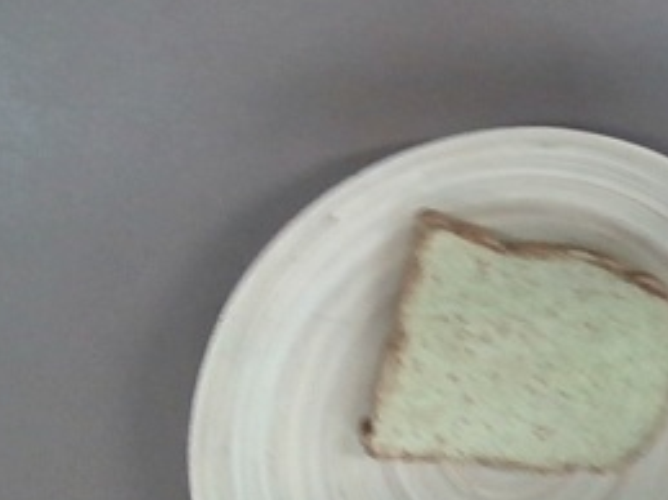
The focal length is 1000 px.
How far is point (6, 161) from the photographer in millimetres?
469

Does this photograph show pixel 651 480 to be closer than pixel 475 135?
No

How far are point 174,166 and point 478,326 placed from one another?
157 millimetres

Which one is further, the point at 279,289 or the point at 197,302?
the point at 197,302

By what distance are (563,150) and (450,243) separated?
0.223ft

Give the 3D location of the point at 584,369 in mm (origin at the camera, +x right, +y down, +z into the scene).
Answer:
(118, 57, 463)

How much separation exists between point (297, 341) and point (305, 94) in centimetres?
11.5

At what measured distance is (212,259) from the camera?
0.483 meters

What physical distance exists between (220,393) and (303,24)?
0.560 feet

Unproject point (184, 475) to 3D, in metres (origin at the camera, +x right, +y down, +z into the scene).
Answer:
(-0.069, 0.108, 0.498)

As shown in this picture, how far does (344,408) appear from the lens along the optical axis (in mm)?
477

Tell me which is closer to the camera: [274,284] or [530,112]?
[274,284]

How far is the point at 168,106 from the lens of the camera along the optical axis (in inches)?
18.52

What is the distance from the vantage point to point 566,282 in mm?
452

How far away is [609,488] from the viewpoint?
1.608ft

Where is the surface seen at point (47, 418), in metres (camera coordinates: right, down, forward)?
(-0.128, 0.078, 0.488)

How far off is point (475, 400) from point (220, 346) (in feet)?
0.389

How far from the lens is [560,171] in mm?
450

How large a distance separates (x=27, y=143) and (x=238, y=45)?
0.333 feet

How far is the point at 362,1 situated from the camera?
0.468m

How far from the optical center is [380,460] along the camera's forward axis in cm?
48.8
